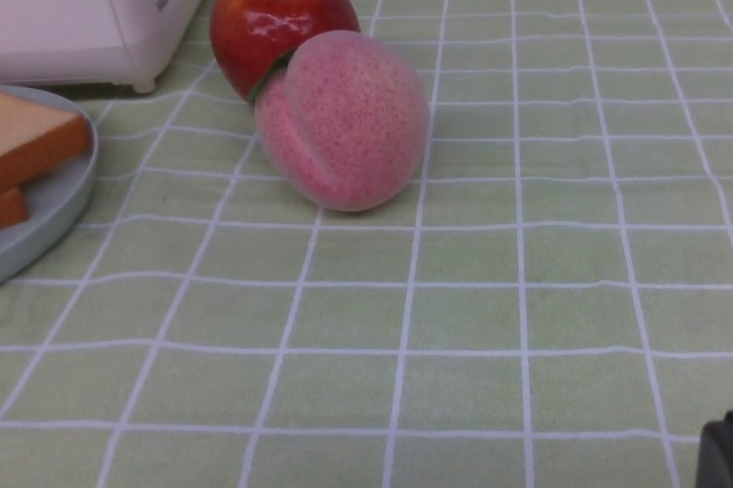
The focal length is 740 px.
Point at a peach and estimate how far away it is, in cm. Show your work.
Position in the image: (341, 106)
Edge pixels: (293, 184), (403, 56)
Span in the image = √((403 - 293)² + (184 - 56)²) = 169 px
Physical span ≈ 7.6 cm
Depth = focal length · physical span / span in the image = 740 · 7.6 / 169 = 33.3 cm
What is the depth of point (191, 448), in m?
0.26
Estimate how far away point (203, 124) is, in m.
0.42
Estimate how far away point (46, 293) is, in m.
0.32
